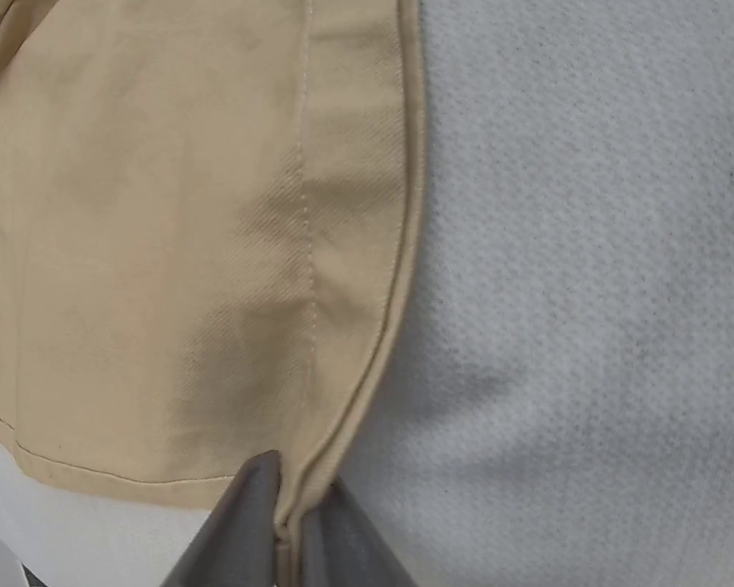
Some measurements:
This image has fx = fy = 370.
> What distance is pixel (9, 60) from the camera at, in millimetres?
112 mm, roughly.
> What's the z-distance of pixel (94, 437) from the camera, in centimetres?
It's 9 cm away.
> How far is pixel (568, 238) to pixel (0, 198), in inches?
Somewhere around 8 in.
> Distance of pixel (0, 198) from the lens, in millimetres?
Its depth is about 111 mm.
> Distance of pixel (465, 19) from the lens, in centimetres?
It's about 6 cm away.
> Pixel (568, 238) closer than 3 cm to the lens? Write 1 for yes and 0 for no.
0
